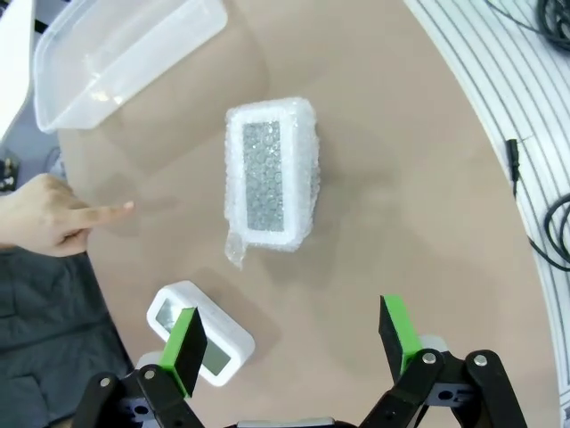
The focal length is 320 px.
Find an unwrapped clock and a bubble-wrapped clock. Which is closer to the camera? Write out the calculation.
Unwrapped clock: at (228, 335), depth: about 36.3 cm
Bubble-wrapped clock: at (269, 174), depth: about 31.3 cm
Comparison: 31.3 < 36.3
Closer: bubble-wrapped clock
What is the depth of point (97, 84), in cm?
33.9
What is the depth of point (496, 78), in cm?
41.1
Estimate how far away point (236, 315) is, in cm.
39.9
